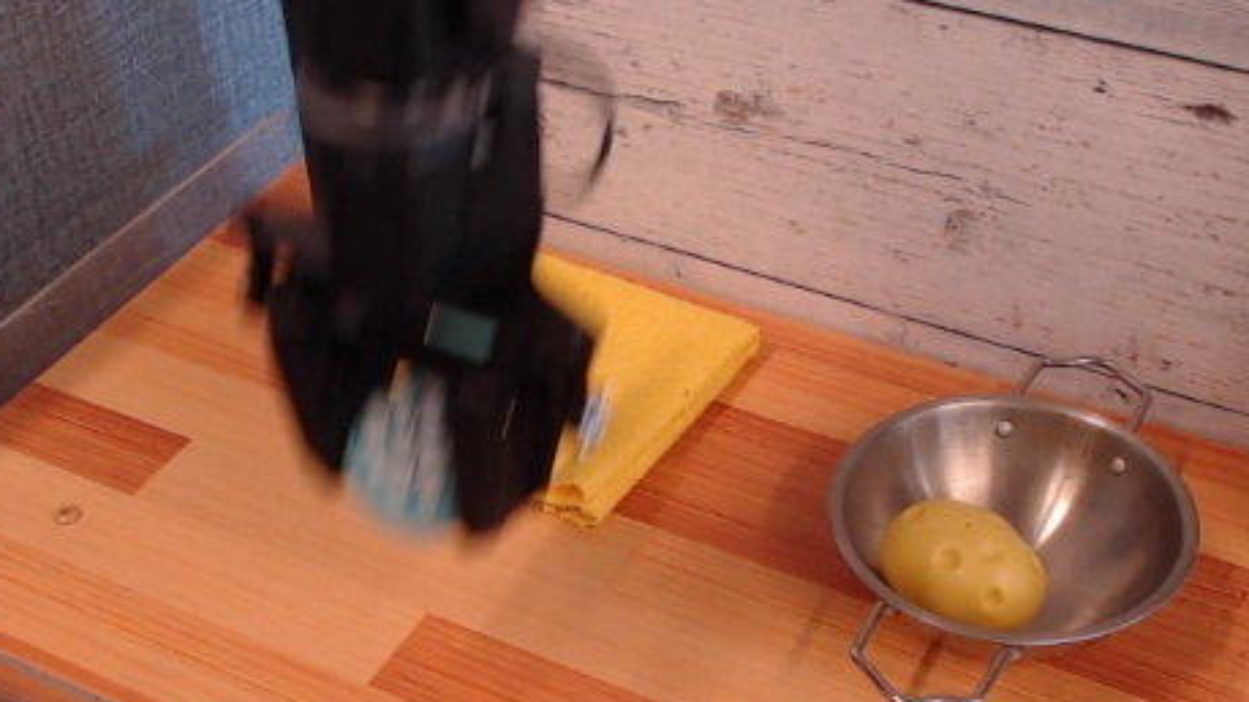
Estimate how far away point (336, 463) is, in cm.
42.1
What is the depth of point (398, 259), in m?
0.363
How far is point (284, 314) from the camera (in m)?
0.392
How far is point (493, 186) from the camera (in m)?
0.372
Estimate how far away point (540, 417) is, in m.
0.376
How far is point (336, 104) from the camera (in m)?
0.340
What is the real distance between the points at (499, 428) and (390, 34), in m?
0.089
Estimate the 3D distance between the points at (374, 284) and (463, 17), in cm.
6.7
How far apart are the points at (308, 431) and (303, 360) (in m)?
0.023
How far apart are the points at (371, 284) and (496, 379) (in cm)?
3.6
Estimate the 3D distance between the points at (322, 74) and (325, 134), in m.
0.013
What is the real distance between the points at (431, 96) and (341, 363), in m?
0.089
